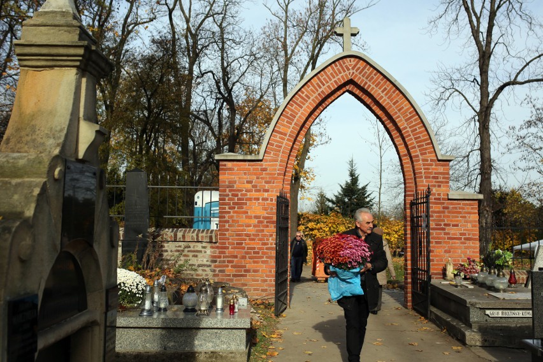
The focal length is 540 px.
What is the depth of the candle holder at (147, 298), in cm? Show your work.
Edges: (149, 285), (144, 316)
True span ≈ 38.5 cm
Span in the image = √((149 − 144)² + (316 − 285)²) = 31 px
Depth = focal length × true span ÷ span in the image = 540 × 38.5 ÷ 31 = 670.6 cm
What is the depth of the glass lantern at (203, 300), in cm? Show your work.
Edges: (202, 285), (203, 315)
True span ≈ 36.8 cm
Span in the image = √((203 − 202)² + (315 − 285)²) = 30 px
Depth = focal length × true span ÷ span in the image = 540 × 36.8 ÷ 30 = 662.4 cm
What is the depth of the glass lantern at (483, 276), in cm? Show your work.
Edges: (484, 266), (480, 285)
True span ≈ 33.4 cm
Span in the image = √((484 − 480)² + (285 − 266)²) = 19 px
Depth = focal length × true span ÷ span in the image = 540 × 33.4 ÷ 19 = 949.3 cm
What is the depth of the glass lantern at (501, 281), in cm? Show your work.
Edges: (501, 270), (501, 292)
True span ≈ 35.1 cm
Span in the image = 292 − 270 = 22 px
Depth = focal length × true span ÷ span in the image = 540 × 35.1 ÷ 22 = 861.5 cm
